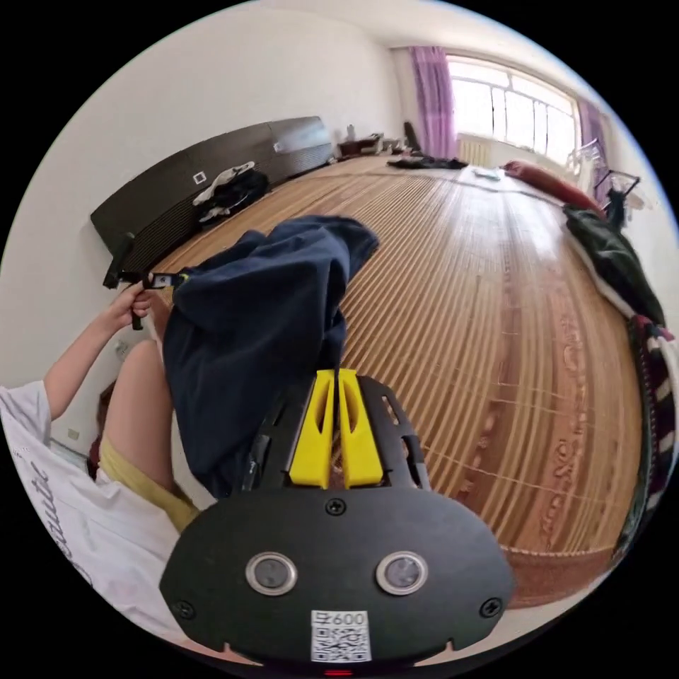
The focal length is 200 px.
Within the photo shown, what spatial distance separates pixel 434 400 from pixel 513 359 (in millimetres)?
142

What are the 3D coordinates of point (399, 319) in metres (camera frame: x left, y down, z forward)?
(-0.099, -0.049, 0.328)

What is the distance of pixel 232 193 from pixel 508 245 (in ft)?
4.700

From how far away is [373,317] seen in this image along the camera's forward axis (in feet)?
1.119

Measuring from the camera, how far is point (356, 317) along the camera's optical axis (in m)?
0.346

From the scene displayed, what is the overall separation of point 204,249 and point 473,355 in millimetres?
1149

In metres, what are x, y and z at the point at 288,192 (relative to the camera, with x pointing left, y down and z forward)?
(0.334, -0.991, 1.030)

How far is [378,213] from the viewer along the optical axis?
58.1 centimetres

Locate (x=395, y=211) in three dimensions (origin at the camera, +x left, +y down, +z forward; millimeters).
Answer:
(-184, -459, 571)

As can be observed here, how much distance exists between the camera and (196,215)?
46.43 inches

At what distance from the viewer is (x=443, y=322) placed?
307mm

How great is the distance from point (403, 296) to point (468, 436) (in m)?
0.259

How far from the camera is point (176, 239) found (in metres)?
1.156

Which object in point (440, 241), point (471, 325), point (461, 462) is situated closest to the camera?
point (461, 462)

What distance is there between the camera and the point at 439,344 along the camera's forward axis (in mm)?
286

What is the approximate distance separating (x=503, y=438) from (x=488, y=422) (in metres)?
0.029

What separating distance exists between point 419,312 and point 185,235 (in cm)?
188.1

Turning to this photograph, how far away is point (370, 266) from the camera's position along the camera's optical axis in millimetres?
422

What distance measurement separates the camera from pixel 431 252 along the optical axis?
416 millimetres

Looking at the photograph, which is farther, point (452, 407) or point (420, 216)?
point (420, 216)

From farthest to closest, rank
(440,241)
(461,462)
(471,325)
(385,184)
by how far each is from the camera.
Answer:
1. (385,184)
2. (440,241)
3. (471,325)
4. (461,462)

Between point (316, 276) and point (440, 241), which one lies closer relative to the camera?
point (316, 276)
